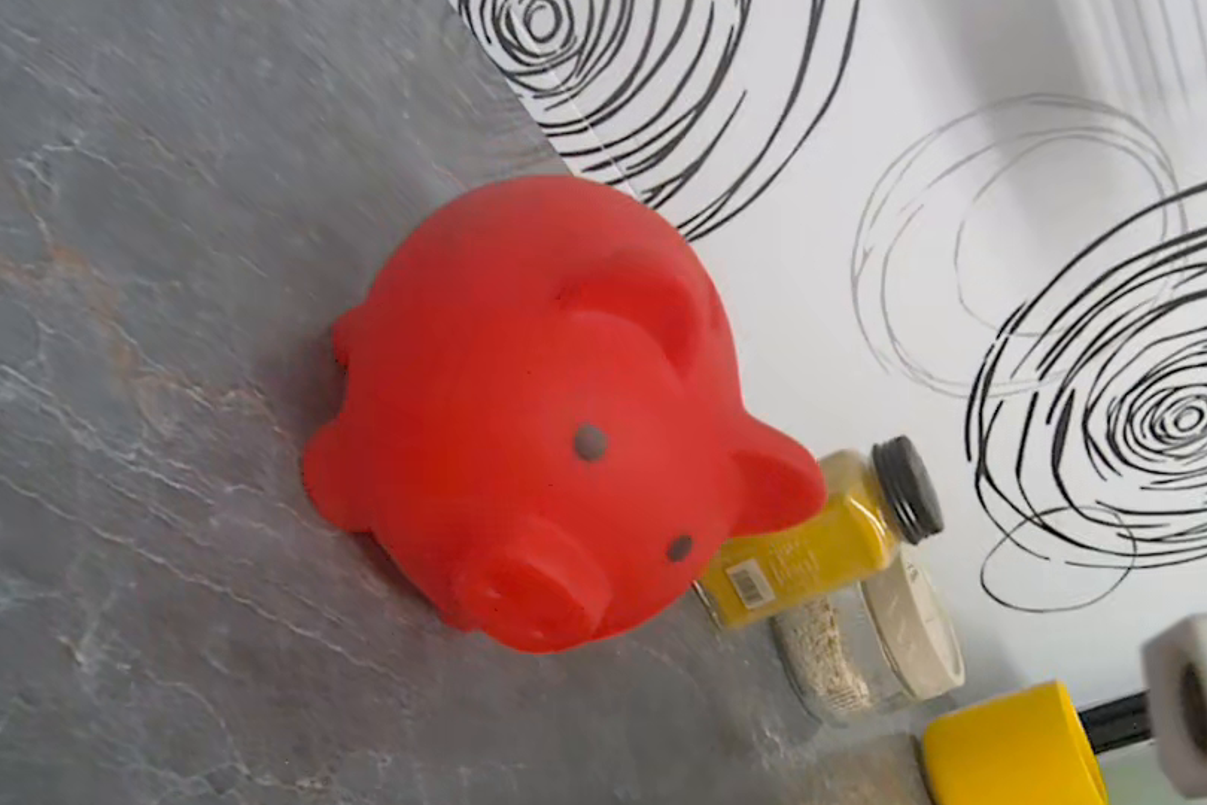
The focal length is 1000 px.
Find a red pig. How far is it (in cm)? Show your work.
Position in the image: (532, 409)
Endpoints: (411, 235), (656, 615)
Apparent span = √((656 - 411)² + (615 - 235)²) = 452 px
Real span ≈ 10.4 cm
Depth = focal length · real span / apparent span = 1000 · 10.4 / 452 = 23.0 cm
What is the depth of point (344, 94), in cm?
34.5
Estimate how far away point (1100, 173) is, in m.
0.577
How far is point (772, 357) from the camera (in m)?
0.655
